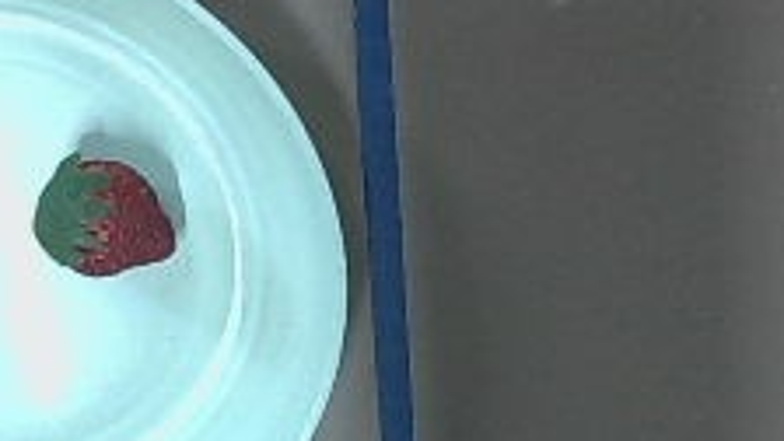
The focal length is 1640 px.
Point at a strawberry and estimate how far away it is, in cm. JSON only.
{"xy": [103, 218], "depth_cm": 41.7}
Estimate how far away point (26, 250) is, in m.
0.449
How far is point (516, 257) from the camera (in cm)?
45.4
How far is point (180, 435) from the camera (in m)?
0.463
